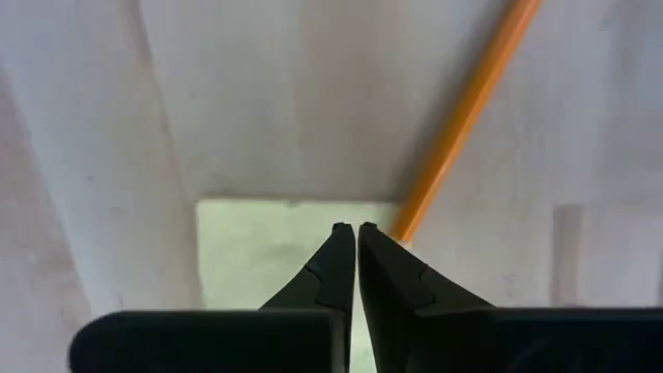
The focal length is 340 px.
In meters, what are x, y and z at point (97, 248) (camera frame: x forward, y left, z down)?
(0.120, 0.084, 0.022)

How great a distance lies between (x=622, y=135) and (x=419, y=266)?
10.2cm

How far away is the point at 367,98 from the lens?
11.2 centimetres

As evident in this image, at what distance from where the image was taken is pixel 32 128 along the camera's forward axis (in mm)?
110

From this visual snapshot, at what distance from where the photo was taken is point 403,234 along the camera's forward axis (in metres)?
0.124

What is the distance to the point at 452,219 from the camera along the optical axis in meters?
0.124

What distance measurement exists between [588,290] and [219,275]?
0.146 metres

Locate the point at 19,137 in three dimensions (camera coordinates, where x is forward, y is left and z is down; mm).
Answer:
(110, 103, -16)

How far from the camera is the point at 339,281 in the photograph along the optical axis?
0.068 m

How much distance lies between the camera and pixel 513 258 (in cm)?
12.9

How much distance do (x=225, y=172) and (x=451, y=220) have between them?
0.083 meters

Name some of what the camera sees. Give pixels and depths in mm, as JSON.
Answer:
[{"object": "orange pencil", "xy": [467, 114], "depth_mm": 114}]

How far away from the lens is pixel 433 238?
0.413ft

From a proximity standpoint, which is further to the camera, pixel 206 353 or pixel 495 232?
pixel 495 232

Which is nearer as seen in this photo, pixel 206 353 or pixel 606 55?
pixel 206 353

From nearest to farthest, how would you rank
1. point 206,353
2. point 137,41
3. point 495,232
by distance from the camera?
point 206,353, point 137,41, point 495,232

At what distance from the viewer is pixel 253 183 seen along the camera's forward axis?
0.117 metres

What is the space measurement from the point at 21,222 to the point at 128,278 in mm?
41
